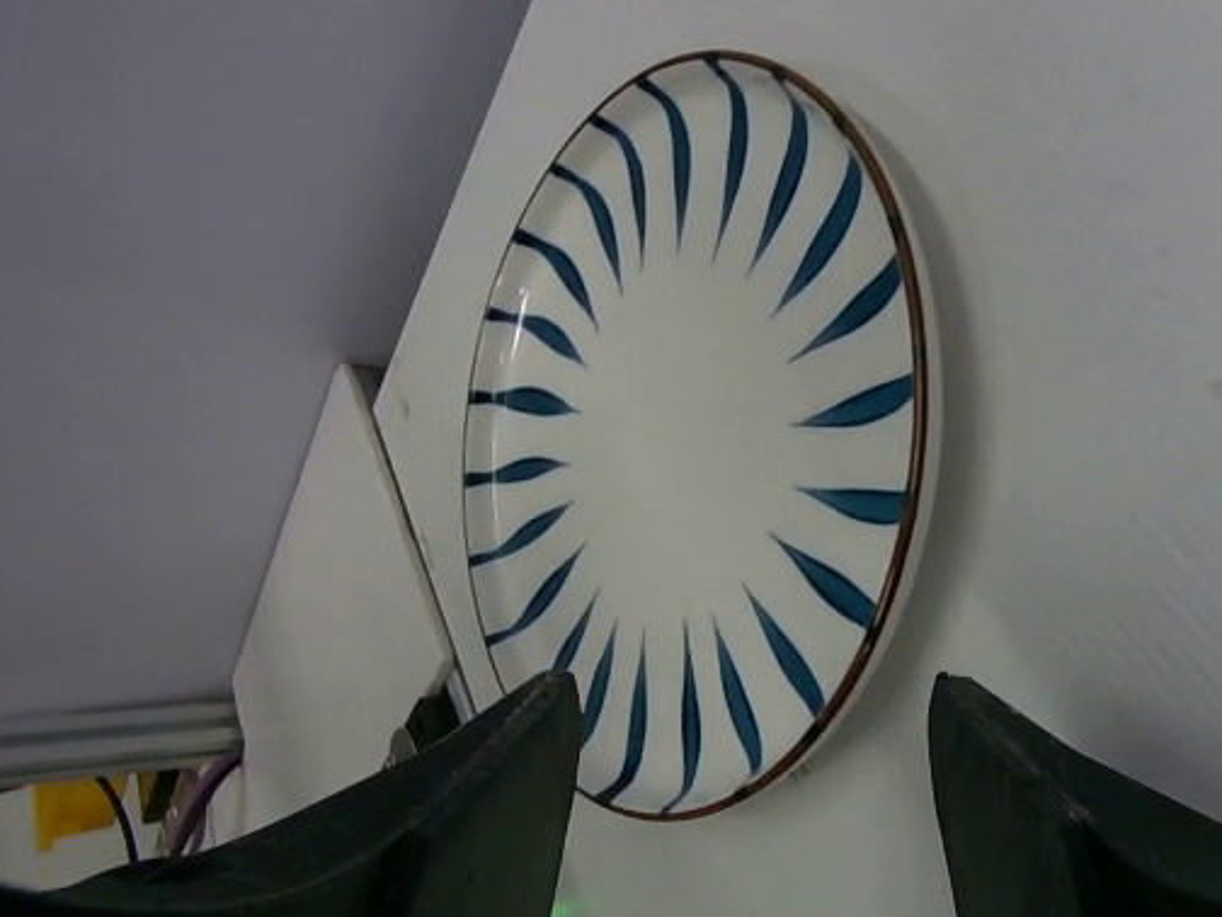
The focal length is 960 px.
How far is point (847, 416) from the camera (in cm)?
21.5
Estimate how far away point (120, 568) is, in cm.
52.1
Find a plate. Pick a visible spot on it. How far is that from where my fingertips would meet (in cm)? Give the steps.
Where the fingertips would meet: pixel (750, 688), depth ≈ 14.9 cm
Plate: pixel (701, 418), depth ≈ 25.6 cm
Forward = object depth - fingertip depth = 25.6 - 14.9 = 10.7 cm
Right of the fingertips ≈ -1.3 cm
Down from the fingertips ≈ -5.7 cm
Total distance = √(forward² + right² + down²) = √(10.7² + (-1.3)² + (-5.7)²) = 12.2 cm
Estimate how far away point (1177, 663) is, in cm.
16.6
